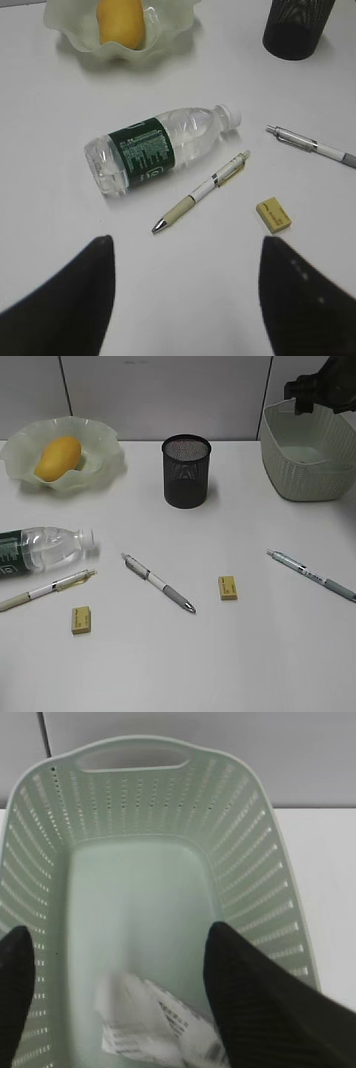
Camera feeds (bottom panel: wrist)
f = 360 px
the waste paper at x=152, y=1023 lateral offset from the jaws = Right 0.9 in.
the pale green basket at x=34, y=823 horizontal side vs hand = Left.
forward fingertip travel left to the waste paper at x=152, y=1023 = 3.1 in.
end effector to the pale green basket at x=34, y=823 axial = 4.7 in.
